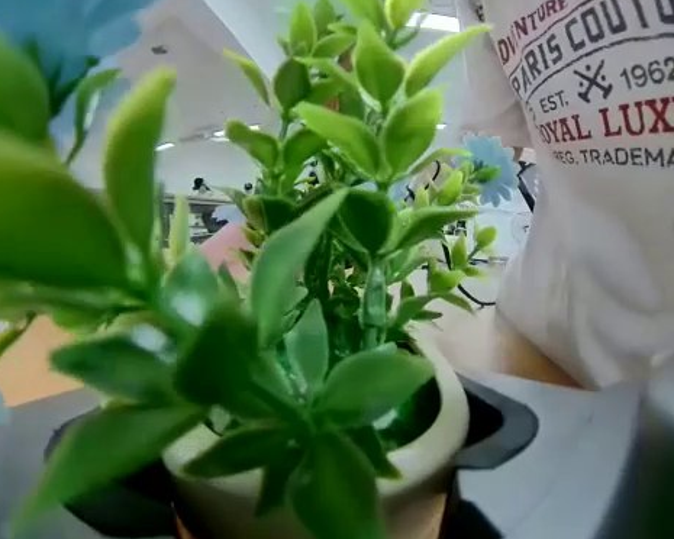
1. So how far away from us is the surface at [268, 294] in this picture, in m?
Estimated at 0.06 m.
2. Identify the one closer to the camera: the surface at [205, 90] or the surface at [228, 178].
Going with the surface at [205, 90].
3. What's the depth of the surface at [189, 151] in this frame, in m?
Depth: 4.00 m.
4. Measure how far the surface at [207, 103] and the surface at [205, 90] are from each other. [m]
0.43 m or so.
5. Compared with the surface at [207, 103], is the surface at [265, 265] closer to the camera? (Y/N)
Y
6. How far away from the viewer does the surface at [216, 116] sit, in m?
The camera is 3.67 m from the surface at [216, 116].
